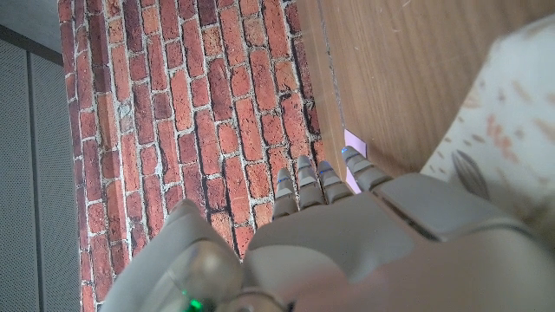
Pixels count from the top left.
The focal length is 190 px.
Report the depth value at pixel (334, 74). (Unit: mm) It's roughly 287 mm from the lens.
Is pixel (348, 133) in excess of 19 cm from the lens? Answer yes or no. yes
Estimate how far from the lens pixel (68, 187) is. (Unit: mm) Looks like 1189 mm.
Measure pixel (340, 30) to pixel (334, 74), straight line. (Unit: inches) Roughly 2.6 in.
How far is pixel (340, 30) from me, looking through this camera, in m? Estimated at 0.227 m.
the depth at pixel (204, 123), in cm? Its depth is about 59.9 cm.
